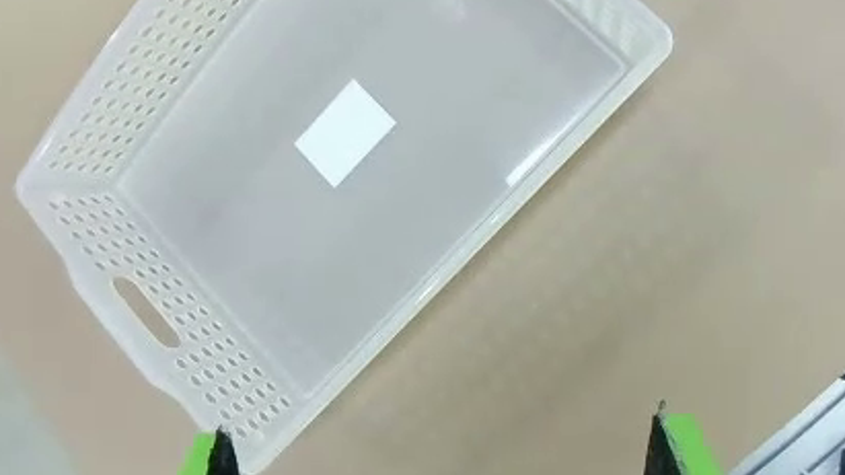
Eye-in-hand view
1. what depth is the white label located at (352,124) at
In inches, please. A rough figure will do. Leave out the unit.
16
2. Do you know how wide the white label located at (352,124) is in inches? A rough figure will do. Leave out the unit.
2
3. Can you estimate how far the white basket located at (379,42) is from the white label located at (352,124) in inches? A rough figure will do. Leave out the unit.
2
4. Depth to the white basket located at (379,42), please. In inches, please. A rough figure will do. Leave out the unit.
16
